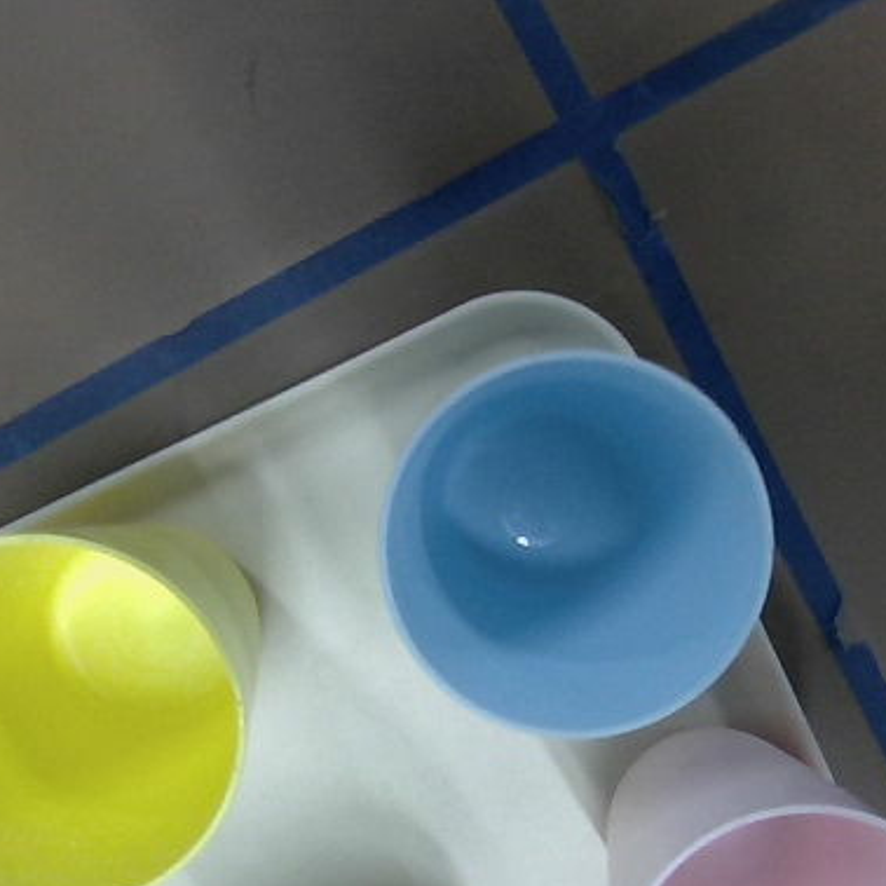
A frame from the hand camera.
- Which way should the wrist camera pan, right or left, to push the light blue cup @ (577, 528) out of the image soonest?
- Left.
- If I flick the light blue cup sideways toward whichever left-or-right border of the image is farthest, does it go right or left?
- Left.
